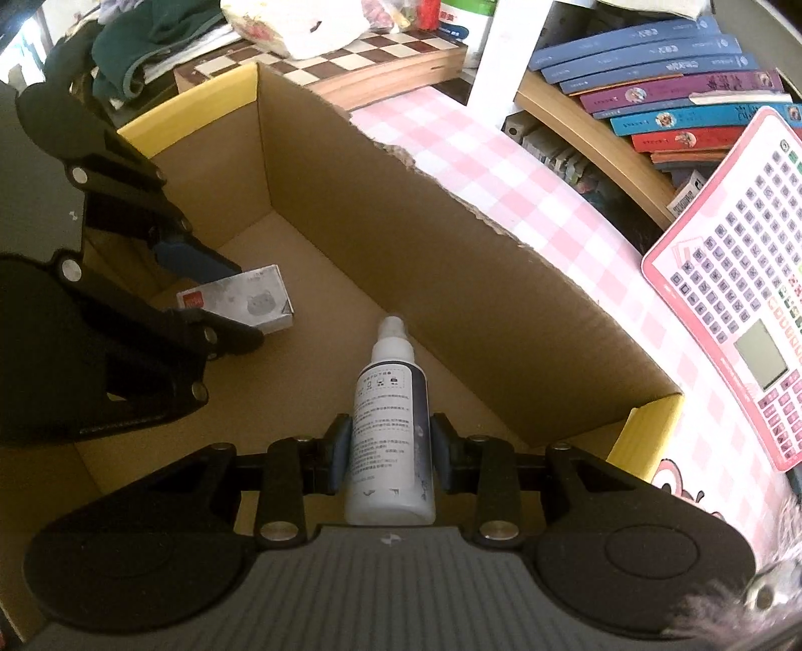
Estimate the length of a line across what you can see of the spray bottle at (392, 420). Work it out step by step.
Actual size ≈ 2.8 cm
Edge pixels: (353, 420), (430, 420)
Size in pixels = 430 - 353 = 77 px
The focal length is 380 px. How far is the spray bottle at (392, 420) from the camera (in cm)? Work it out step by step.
Distance = focal length * actual size / size in pixels = 380 * 2.8 / 77 = 13.8 cm
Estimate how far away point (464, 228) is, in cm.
12.7
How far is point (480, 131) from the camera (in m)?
0.323
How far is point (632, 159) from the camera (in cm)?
29.2
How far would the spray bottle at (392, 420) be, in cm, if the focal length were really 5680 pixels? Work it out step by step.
Distance = focal length * actual size / size in pixels = 5680 * 2.8 / 77 = 206.5 cm
